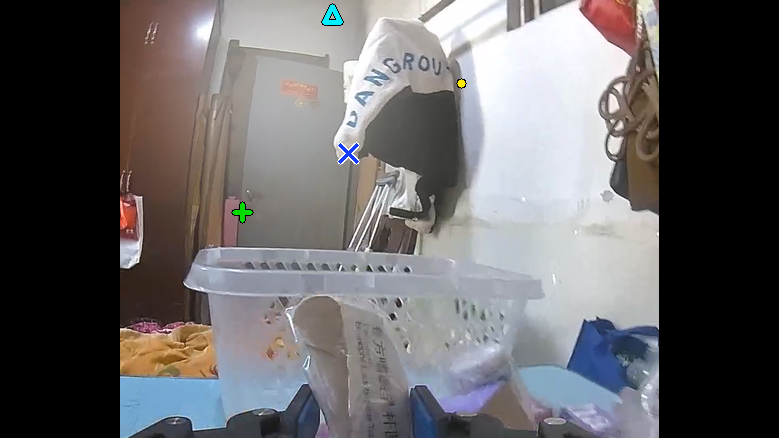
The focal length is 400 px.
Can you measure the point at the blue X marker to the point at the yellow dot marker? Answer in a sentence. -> The distance of the point at the blue X marker from the point at the yellow dot marker is about 1.9ft.
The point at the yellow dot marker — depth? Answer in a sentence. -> The point at the yellow dot marker sits 5.0ft from the camera.
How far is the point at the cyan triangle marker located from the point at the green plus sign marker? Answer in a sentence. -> The 3D distance between the point at the cyan triangle marker and the point at the green plus sign marker comes to 5.7ft.
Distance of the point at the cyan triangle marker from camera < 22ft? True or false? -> True.
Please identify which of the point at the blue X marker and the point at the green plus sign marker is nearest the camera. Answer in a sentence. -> Of the point at the blue X marker and the point at the green plus sign marker, the lower depth value goes to the point at the blue X marker.
